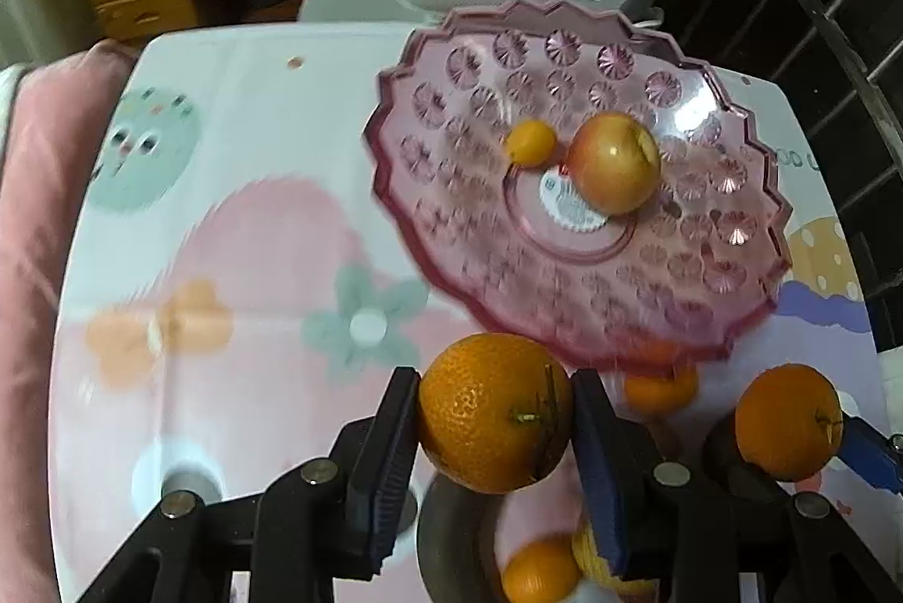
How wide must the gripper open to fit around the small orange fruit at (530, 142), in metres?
0.036 metres

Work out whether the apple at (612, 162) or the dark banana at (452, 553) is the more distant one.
That would be the apple.

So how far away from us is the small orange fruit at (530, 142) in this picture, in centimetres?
About 31.0 centimetres from the camera.

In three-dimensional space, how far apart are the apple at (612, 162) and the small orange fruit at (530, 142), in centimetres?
5.8 centimetres

